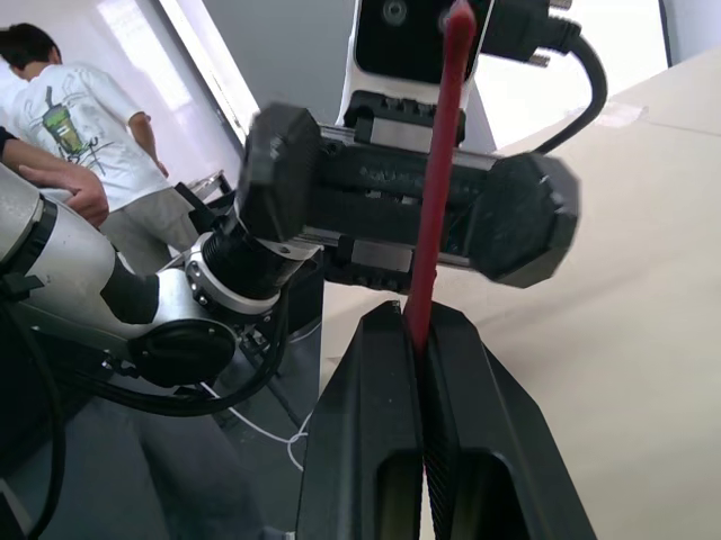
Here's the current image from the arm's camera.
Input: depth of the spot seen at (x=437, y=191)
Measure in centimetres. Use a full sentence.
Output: The distance between the lens and the spot seen at (x=437, y=191) is 7.5 cm.
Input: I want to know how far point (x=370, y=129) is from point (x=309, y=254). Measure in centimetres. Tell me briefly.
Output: Point (x=370, y=129) and point (x=309, y=254) are 14.7 cm apart.
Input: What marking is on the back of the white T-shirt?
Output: It has a printed drawing that includes a green shape like a cup with a straw.
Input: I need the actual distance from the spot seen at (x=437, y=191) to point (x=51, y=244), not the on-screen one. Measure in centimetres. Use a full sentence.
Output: The 3D distance between the spot seen at (x=437, y=191) and point (x=51, y=244) comes to 22.7 cm.
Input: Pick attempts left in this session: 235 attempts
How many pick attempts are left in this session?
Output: 235 attempts
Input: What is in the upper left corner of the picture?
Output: A person facing away
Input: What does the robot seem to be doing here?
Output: It seems to be holding a thin red stick-like object in its gripper, near another robot arm.
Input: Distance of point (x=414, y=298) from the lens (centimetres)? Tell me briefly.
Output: The camera is separated from point (x=414, y=298) by 7.8 cm.
